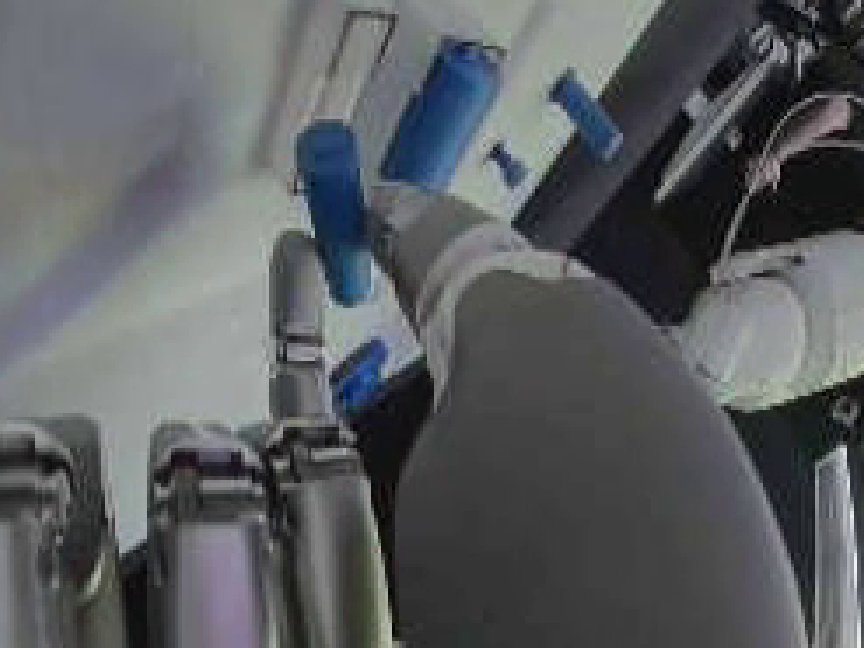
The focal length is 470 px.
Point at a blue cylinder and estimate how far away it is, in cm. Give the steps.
Pixel: (459, 89)
Opposite edges: (410, 100), (473, 131)
Size in the image = √((473 − 410)² + (131 − 100)²) = 70 px
True size ≈ 2.2 cm
Depth = focal length × true size / size in the image = 470 × 2.2 / 70 = 14.8 cm
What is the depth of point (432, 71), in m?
0.13
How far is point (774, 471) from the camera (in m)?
2.02
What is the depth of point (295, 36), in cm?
11.6
